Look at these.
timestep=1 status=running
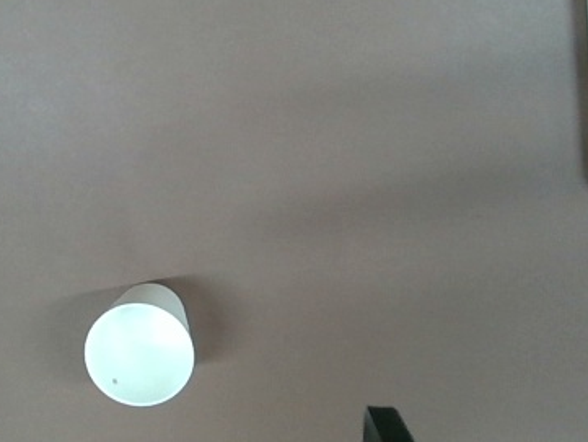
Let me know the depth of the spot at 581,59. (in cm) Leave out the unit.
52.0

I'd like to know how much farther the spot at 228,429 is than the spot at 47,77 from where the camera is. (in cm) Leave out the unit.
7.9

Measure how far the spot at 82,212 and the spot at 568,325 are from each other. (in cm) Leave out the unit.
41.9

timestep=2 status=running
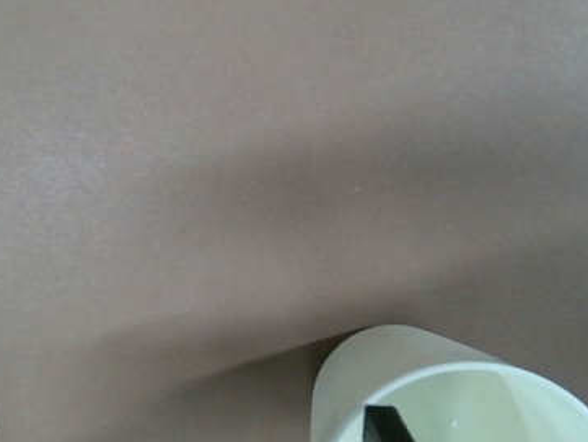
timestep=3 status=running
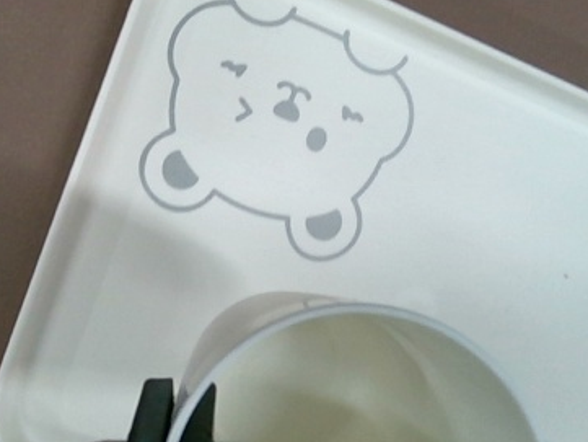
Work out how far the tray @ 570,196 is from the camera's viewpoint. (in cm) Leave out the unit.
28.8

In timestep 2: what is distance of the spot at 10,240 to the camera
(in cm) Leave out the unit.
22.3

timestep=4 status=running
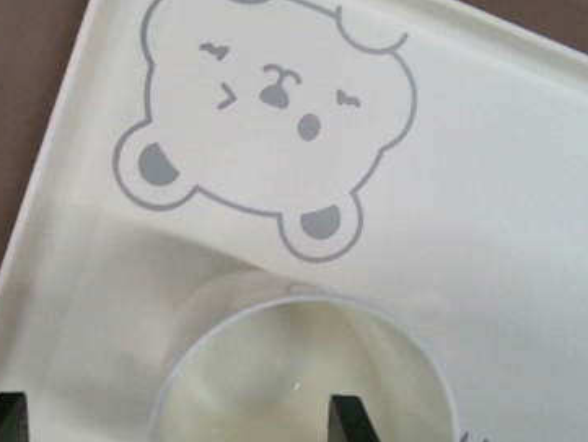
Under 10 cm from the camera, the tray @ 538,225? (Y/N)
N.

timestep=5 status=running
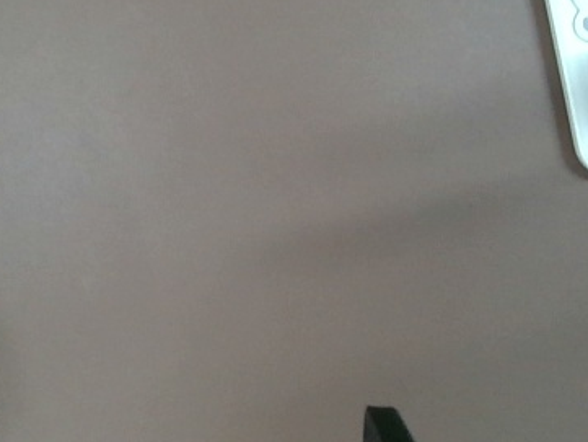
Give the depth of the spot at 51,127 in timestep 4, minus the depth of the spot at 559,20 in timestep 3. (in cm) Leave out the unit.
-8.1

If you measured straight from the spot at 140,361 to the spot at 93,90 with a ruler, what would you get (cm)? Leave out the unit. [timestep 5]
23.8

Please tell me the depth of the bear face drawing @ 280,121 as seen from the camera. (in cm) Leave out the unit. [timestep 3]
24.7

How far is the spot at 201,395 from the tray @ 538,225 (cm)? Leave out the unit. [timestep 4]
14.3

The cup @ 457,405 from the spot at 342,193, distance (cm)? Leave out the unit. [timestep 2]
8.6

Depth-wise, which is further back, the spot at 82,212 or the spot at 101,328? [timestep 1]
spot at 82,212

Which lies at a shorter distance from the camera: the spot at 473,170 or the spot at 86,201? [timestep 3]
spot at 86,201

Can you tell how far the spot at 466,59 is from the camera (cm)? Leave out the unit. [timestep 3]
26.4

